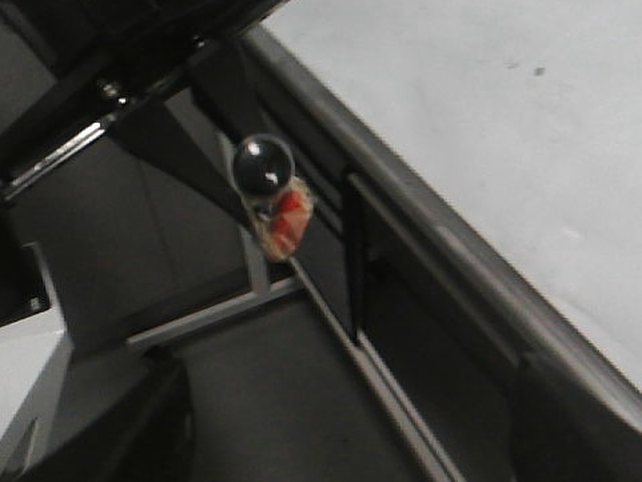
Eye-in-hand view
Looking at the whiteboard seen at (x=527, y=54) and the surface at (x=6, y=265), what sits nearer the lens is the whiteboard seen at (x=527, y=54).
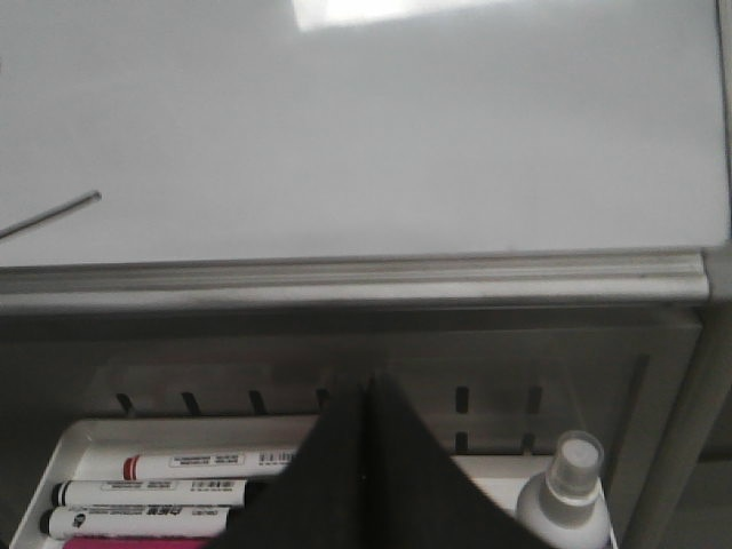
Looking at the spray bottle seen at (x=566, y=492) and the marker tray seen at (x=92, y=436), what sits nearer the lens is the spray bottle.
